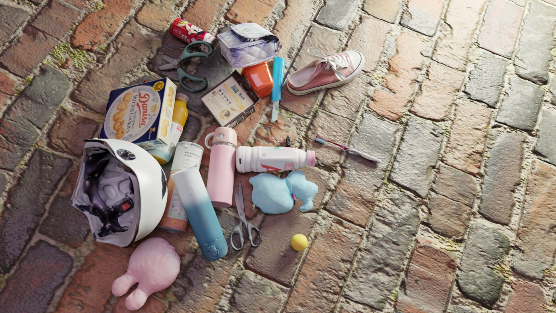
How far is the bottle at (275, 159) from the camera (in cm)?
100.5
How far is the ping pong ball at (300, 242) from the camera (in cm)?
95.9
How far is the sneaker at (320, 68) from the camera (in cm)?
110.7
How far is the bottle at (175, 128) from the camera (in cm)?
102.4
